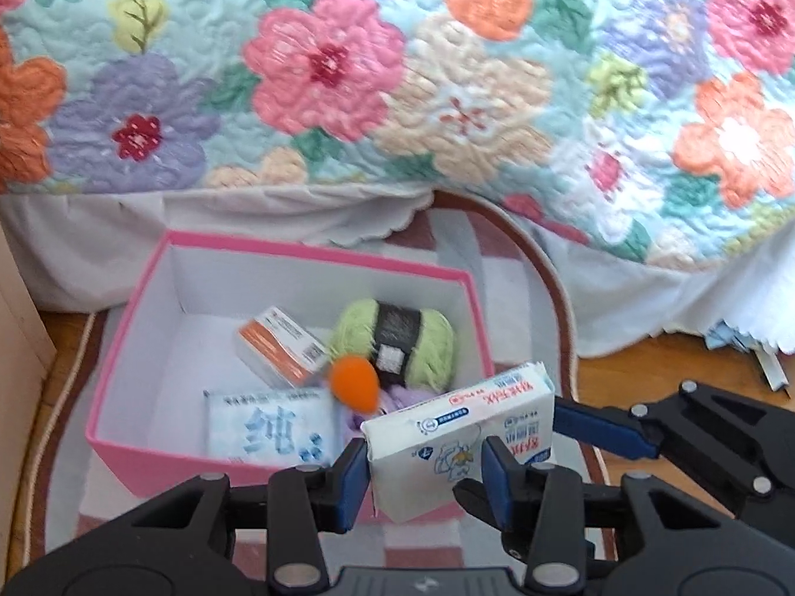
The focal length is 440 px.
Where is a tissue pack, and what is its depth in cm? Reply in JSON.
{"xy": [424, 448], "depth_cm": 14.8}
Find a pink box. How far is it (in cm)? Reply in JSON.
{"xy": [201, 285], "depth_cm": 38.4}
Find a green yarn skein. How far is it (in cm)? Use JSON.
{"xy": [430, 366], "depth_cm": 38.8}
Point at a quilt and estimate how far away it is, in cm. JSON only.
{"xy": [662, 123], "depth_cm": 34.3}
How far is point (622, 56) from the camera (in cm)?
30.0
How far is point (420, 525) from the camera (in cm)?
35.7
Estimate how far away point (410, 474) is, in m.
0.148
